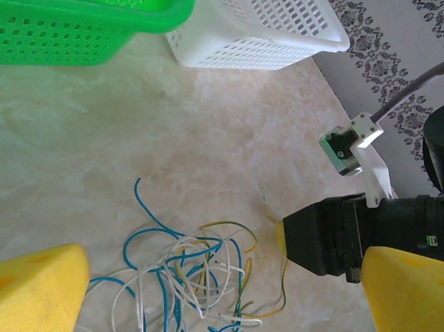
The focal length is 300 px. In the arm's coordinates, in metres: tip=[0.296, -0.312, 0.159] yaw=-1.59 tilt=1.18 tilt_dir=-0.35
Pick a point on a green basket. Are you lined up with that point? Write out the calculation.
Green basket: at (74, 33)
Where the gripper would land if lowered straight down: (84, 307)
Gap right in the image ≈ -0.066 m
Gap up in the image ≈ 0.151 m
Image right, in the arm's axes = (cos(yaw), sin(yaw)) = (cos(-1.59), sin(-1.59)) = (-0.019, -1.000)
Image up, in the arm's axes = (-sin(yaw), cos(yaw)) = (1.000, -0.019)
Move = gap right × image right + gap up × image up = -0.066 × (-0.019, -1.000) + 0.151 × (1.000, -0.019) = (0.152, 0.063) m
New position = tip + move = (0.296, -0.312) + (0.152, 0.063) = (0.448, -0.249) m
Distance to move = √(0.152² + 0.063²) = 0.165 m
Lined up (within 0.02 m)? 0.165 ≥ 0.02, so no
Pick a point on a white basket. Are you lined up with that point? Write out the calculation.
White basket: at (266, 33)
Where the gripper would land if lowered straight down: (84, 307)
Gap right in the image ≈ 0.066 m
Gap up in the image ≈ 0.210 m
Image right, in the arm's axes = (cos(yaw), sin(yaw)) = (cos(-1.59), sin(-1.59)) = (-0.019, -1.000)
Image up, in the arm's axes = (-sin(yaw), cos(yaw)) = (1.000, -0.019)
Move = gap right × image right + gap up × image up = 0.066 × (-0.019, -1.000) + 0.210 × (1.000, -0.019) = (0.209, -0.070) m
New position = tip + move = (0.296, -0.312) + (0.209, -0.070) = (0.505, -0.382) m
Distance to move = √(0.209² + (-0.070)²) = 0.220 m
Lined up (within 0.02 m)? 0.220 ≥ 0.02, so no
